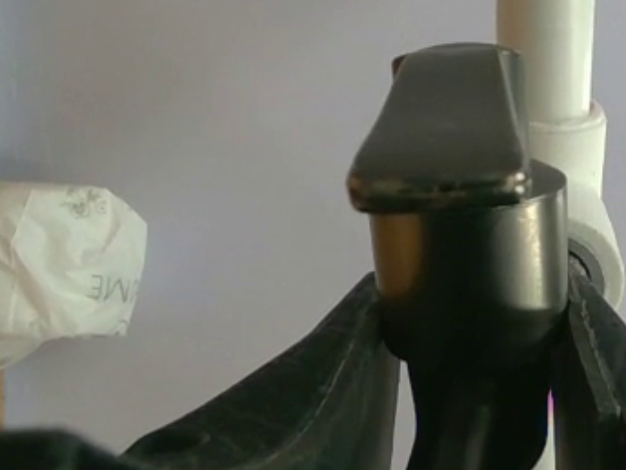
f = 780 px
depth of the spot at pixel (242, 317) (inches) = 26.2
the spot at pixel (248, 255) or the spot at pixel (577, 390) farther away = spot at pixel (248, 255)
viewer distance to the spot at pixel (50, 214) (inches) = 22.0
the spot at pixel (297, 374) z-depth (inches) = 3.8
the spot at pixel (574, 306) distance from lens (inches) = 4.6
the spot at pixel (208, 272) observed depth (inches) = 26.2
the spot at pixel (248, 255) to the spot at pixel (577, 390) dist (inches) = 22.4
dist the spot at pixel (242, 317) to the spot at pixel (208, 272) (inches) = 1.8
